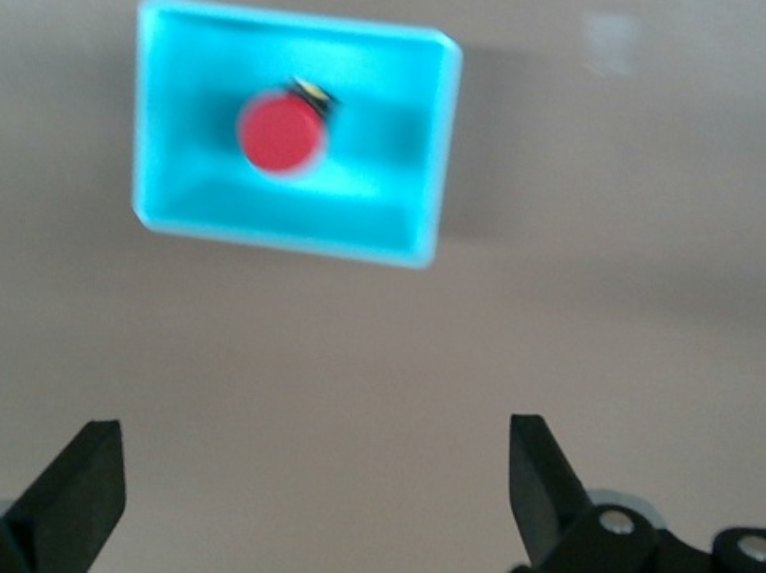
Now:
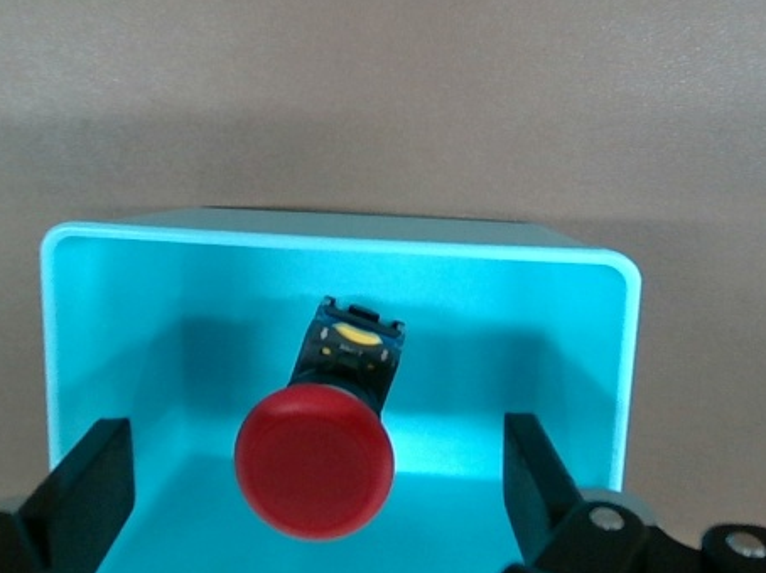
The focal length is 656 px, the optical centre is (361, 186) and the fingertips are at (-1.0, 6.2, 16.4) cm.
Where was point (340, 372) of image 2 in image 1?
[299, 95]
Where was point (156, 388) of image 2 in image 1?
[190, 126]
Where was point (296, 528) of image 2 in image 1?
[267, 166]
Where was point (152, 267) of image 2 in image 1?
[194, 48]
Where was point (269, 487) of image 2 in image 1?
[255, 144]
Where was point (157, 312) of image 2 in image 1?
[195, 79]
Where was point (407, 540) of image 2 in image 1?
[335, 217]
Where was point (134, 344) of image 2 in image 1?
[182, 92]
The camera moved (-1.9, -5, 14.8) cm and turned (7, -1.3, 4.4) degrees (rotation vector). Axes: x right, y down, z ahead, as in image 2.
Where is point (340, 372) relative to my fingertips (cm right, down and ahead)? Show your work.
In image 1: (299, 95)
Lens distortion: small
Without the rotation = (299, 95) rotated by (-7, 1.3, -4.4) degrees = (311, 180)
Disparity in y = 180 - 372 = -192 px
Pixels from centre = 180 - 186 = -6 px
Depth = (focal length · move down - pixels from centre · move ahead) / disparity = (656 · (-5) - (-6) · 14.8) / (-192) = (-3280 - (-88.8)) / (-192) = -3191.2 / (-192) = 16.6 cm
Right of the camera = (x - centre x) · depth / focal length = (340 - 361) · 16.6 / 656 = -0.5 cm
Down from the camera = (y - centre y) · depth / focal length = (372 - 186) · 16.6 / 656 = 4.7 cm
From the fingertips = (right, down, depth) - fingertips = (-0.5, 4.7, 16.6) - (-1.0, 6.2, 16.4) = (0.5, -1.5, 0.2) cm
Between the fingers? maybe
